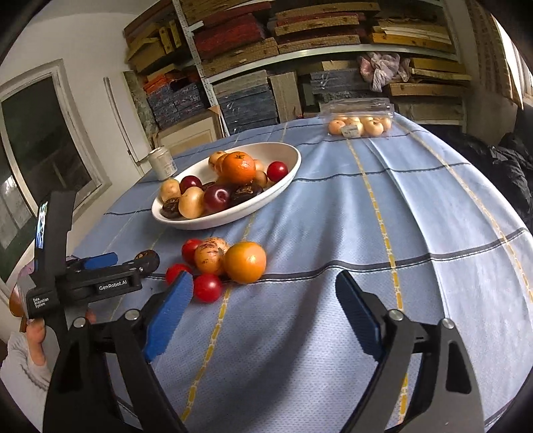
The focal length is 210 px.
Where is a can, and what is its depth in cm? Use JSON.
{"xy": [160, 158], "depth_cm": 48.7}
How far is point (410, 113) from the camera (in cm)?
90.6
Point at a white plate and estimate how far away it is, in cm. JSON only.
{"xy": [267, 152], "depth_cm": 38.2}
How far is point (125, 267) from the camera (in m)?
0.158
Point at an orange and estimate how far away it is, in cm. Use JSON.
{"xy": [245, 259], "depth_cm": 17.0}
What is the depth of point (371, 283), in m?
0.146
